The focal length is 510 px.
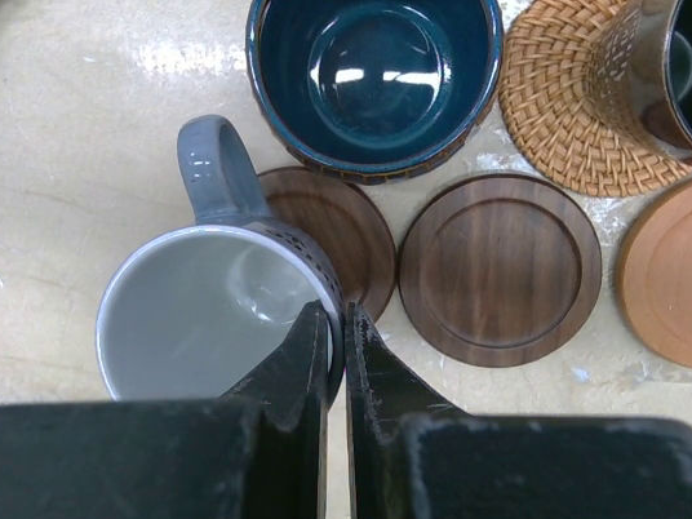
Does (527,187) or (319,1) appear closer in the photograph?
(319,1)

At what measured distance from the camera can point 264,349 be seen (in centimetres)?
18.2

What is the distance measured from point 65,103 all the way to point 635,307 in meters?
0.277

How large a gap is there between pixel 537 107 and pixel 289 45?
4.12 inches

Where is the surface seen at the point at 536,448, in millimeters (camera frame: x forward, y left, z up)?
(32, -12, -12)

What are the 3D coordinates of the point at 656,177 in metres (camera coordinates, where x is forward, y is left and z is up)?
(0.212, -0.131, 0.034)

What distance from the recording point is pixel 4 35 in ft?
0.752

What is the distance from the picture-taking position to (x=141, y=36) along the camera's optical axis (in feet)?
0.733

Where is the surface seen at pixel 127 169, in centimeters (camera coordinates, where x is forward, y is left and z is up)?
(23.9, 10.4, 4.2)

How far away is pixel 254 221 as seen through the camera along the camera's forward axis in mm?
145

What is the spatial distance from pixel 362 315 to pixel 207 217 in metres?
0.054

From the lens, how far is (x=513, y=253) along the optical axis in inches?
8.82

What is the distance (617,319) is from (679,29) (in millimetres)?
122

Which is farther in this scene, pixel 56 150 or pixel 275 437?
pixel 56 150

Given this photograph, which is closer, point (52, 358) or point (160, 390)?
point (160, 390)

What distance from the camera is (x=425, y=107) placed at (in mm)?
208

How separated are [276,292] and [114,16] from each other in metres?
0.149

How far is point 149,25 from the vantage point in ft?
0.728

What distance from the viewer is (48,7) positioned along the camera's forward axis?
224 millimetres

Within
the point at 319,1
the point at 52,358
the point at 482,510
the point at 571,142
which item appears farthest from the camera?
the point at 52,358

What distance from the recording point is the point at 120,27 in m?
0.223

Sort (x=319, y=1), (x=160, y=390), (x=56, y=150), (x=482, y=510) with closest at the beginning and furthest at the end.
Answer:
(x=482, y=510) → (x=160, y=390) → (x=319, y=1) → (x=56, y=150)

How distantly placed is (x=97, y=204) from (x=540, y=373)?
228 mm
